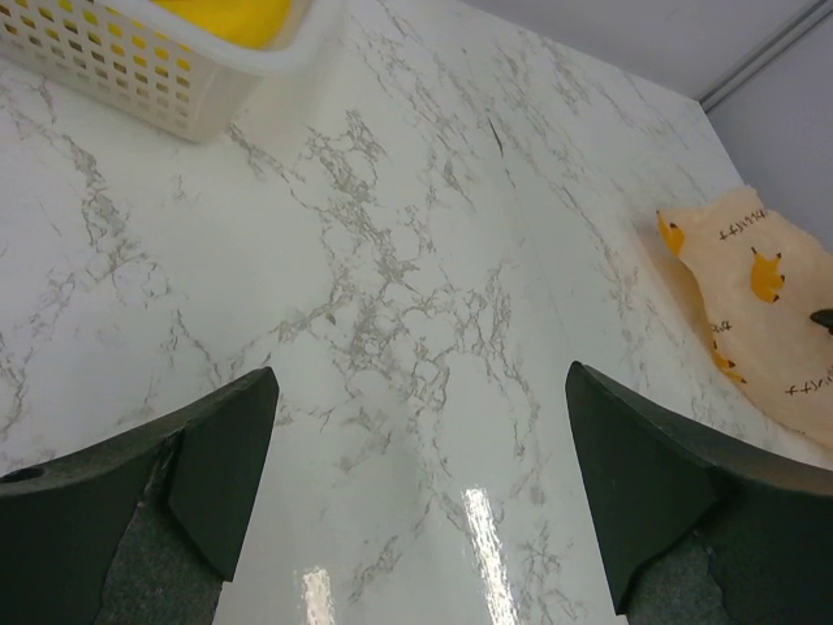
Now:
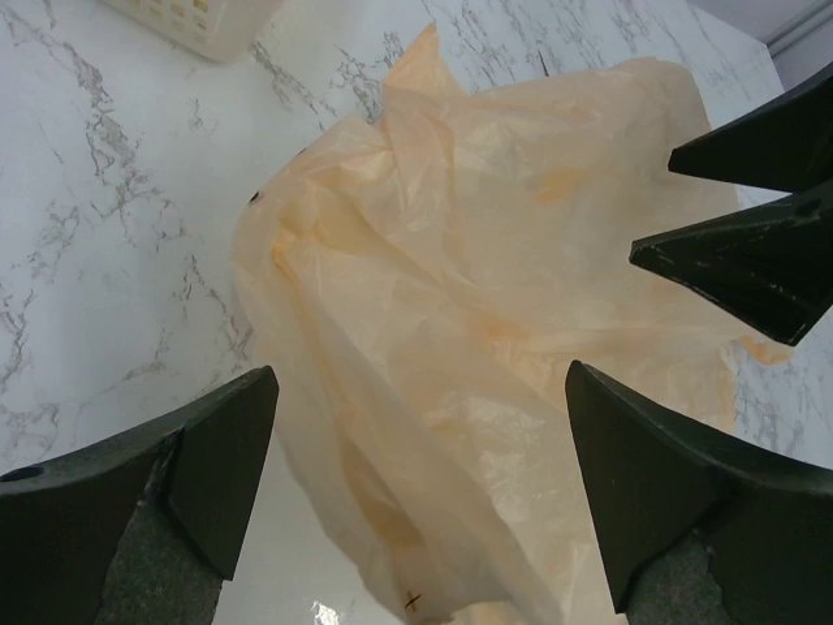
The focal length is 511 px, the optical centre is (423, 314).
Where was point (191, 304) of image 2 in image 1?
[178, 353]
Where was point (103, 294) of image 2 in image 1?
[97, 348]
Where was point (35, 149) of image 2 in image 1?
[37, 224]
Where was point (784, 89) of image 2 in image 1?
[719, 138]
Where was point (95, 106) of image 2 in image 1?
[90, 185]
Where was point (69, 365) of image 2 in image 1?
[65, 413]
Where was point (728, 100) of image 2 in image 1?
[668, 151]
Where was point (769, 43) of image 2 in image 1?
[701, 100]
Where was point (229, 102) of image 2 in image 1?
[209, 176]
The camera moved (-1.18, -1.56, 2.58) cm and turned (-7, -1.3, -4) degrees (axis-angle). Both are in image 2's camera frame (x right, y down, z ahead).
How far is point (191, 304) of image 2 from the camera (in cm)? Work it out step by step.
Same point in image 1: (178, 353)
Lens distortion: small
With the camera's turn undone = (178, 353) rotated by (7, 1.3, 4) degrees = (192, 274)
Disparity in y = 274 - 304 = -30 px
Pixels from centre = 274 - 314 = -40 px
Depth = (focal length * move down - pixels from centre * move ahead) / disparity = (511 * (-1.56) - (-40) * 2.58) / (-30) = (-797.16 - (-103.2)) / (-30) = -693.96 / (-30) = 23.1 cm
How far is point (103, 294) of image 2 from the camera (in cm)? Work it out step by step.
Same point in image 1: (97, 348)
Lens distortion: small
With the camera's turn undone = (97, 348) rotated by (7, 1.3, 4) degrees = (113, 263)
Disparity in y = 263 - 294 = -31 px
Pixels from centre = 263 - 314 = -51 px
Depth = (focal length * move down - pixels from centre * move ahead) / disparity = (511 * (-1.56) - (-51) * 2.58) / (-31) = (-797.16 - (-131.58)) / (-31) = -665.58 / (-31) = 21.5 cm
